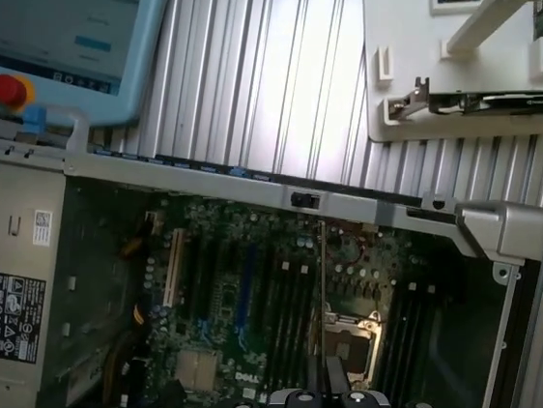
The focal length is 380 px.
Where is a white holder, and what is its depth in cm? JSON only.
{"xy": [401, 75], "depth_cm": 41.5}
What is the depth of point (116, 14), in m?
0.40
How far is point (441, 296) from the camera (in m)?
0.41
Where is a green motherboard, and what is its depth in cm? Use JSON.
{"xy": [228, 277], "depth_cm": 42.4}
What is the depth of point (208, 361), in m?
0.43
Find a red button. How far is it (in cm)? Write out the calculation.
Location: (10, 88)
Edge pixels: (8, 74), (8, 105)
Apparent size = 105 - 74 = 31 px
True size ~ 3.2 cm
Distance from the camera = focal length * true size / apparent size = 380 * 3.2 / 31 = 39.2 cm
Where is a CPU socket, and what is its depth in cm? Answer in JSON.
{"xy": [350, 332], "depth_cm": 42.0}
